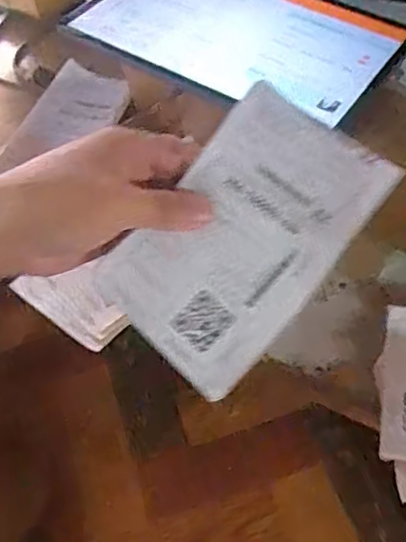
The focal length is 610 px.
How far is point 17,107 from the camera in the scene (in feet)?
1.929

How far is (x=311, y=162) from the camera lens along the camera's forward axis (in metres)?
0.328

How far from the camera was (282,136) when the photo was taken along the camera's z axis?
0.333 metres

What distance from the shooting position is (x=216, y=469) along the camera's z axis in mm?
757

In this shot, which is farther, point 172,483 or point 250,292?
point 172,483

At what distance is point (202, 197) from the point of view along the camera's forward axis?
342mm

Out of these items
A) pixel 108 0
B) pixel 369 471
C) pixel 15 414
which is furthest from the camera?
pixel 15 414

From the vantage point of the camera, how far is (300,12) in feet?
1.543

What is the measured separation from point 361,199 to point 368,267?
13.6 centimetres

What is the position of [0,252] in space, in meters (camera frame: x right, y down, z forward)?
(-0.102, -0.011, 0.320)

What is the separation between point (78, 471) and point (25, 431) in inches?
3.47

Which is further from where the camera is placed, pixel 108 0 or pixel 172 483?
pixel 172 483

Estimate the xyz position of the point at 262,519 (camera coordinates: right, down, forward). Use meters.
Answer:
(0.069, 0.270, 0.720)

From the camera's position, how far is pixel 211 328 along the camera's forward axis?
323 mm

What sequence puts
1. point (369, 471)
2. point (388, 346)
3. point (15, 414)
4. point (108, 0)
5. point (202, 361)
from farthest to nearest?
point (15, 414) > point (369, 471) > point (108, 0) > point (388, 346) > point (202, 361)

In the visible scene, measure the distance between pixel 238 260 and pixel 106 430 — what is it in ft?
1.725

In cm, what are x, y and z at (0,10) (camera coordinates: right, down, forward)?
(-23.3, -30.0, 69.1)

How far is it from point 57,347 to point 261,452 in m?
0.296

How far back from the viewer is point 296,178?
13.02 inches

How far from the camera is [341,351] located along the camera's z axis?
41.5 centimetres

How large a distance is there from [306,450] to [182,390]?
16.7 centimetres

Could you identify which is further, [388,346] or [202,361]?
[388,346]

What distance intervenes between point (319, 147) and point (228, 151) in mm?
52
